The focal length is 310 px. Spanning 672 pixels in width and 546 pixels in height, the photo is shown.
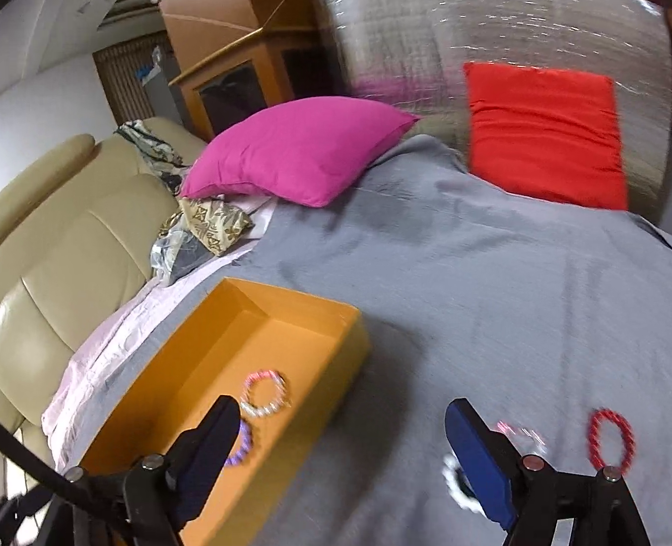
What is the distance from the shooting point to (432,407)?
0.238 m

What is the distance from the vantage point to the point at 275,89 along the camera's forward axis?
0.718m

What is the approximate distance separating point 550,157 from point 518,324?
1.553ft

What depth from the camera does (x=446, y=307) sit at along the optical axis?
0.326 m

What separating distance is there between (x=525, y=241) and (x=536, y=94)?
1.507ft

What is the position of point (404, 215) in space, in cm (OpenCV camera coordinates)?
(10.8, -9.4, 47.3)

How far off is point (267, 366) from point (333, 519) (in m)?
0.180

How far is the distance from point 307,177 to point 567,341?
0.380 metres

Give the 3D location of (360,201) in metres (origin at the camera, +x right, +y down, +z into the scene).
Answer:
(0.040, -0.121, 0.503)

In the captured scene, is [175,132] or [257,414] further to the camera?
[175,132]

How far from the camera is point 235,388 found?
0.996 feet

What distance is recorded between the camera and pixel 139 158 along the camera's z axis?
0.729 m

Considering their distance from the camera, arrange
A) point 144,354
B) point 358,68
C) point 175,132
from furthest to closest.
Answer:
point 175,132, point 358,68, point 144,354

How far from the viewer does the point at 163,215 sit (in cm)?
67.2

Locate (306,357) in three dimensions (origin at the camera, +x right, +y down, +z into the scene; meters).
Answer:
(-0.032, 0.089, 0.316)

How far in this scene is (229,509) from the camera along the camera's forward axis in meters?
0.152

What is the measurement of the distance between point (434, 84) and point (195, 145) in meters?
0.749

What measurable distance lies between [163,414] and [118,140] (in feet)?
2.839

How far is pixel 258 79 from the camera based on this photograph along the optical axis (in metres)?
0.716

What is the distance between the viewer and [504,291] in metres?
0.321

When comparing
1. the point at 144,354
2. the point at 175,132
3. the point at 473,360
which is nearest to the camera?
the point at 473,360

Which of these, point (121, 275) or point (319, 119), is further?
point (121, 275)

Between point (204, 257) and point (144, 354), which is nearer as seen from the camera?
point (144, 354)
